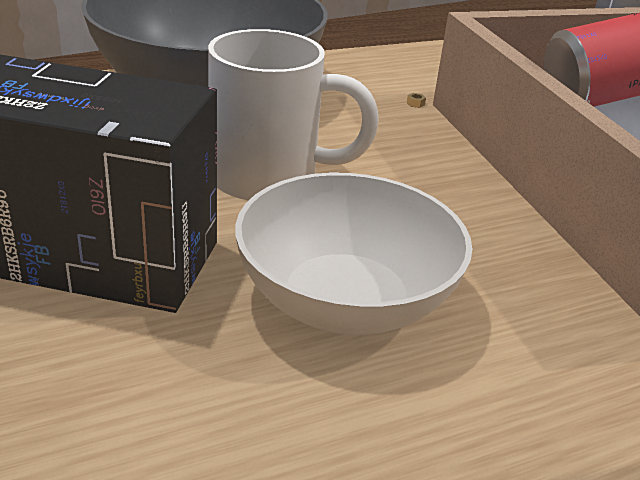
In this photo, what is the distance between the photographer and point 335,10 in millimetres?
3596

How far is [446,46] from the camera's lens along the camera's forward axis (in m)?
0.579

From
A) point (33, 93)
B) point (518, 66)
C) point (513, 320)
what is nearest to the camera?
point (33, 93)

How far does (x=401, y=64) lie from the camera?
681 millimetres

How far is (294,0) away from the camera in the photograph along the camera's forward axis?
61.6cm

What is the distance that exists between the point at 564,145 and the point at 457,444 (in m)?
0.211

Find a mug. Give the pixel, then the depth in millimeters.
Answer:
[276,109], 438 millimeters

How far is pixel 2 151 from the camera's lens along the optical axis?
345mm

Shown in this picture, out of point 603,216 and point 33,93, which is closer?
point 33,93

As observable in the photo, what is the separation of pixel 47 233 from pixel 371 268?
0.550ft

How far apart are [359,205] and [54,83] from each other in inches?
6.75

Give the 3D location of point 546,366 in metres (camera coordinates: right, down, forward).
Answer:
(0.109, 0.061, 0.367)

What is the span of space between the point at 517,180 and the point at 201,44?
0.295m

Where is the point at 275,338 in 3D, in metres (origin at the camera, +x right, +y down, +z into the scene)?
(-0.022, 0.048, 0.369)

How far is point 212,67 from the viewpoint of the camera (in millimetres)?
442

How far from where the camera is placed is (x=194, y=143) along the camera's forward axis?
1.178ft

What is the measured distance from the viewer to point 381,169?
51.7 centimetres

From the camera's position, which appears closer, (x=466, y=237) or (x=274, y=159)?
(x=466, y=237)
